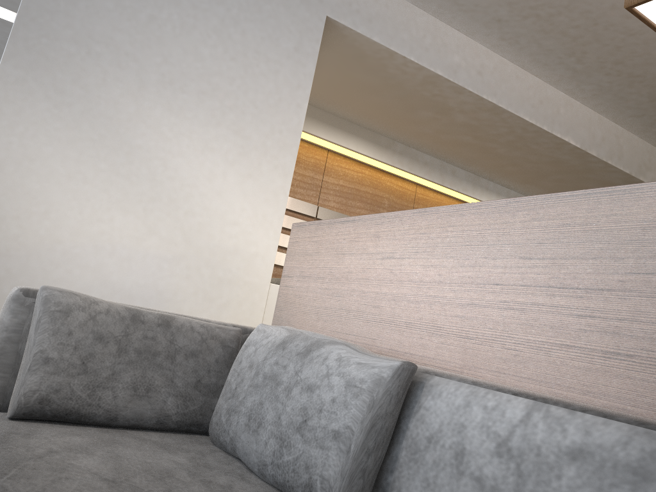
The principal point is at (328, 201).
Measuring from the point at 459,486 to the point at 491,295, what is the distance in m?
0.41

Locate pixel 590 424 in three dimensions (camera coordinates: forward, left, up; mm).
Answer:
(788, -365, -310)

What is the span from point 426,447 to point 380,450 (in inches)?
3.3

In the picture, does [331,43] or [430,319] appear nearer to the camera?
[430,319]

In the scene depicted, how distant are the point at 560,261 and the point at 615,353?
0.64 feet

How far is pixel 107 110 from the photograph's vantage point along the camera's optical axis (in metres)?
2.25

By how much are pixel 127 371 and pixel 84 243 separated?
0.93m

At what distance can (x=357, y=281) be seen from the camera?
5.28 ft

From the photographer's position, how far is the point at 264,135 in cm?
261

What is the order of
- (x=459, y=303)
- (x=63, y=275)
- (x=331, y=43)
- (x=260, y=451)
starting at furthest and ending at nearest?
1. (x=331, y=43)
2. (x=63, y=275)
3. (x=459, y=303)
4. (x=260, y=451)

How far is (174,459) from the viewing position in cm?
116

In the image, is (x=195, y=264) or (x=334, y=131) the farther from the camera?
(x=334, y=131)

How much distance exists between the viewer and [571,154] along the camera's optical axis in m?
4.03

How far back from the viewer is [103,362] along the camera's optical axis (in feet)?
4.48

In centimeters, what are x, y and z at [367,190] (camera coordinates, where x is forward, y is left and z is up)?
(449, -31, 9)

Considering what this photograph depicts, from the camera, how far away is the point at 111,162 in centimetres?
224

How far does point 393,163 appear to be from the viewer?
4.42 m

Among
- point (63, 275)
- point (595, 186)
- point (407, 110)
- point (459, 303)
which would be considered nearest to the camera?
point (459, 303)

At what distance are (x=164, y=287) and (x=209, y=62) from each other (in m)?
0.99

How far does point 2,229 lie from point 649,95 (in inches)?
146

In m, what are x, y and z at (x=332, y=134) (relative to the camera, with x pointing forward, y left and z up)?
(4.13, -0.03, 0.49)

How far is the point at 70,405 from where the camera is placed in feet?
4.23

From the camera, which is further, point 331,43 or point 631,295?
point 331,43
